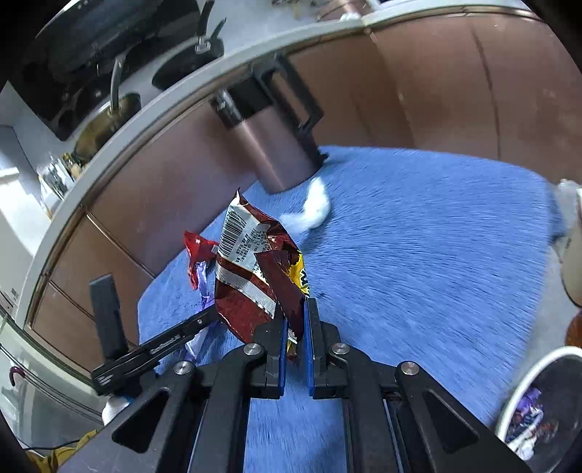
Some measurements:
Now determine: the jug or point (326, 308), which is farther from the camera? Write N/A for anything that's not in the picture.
the jug

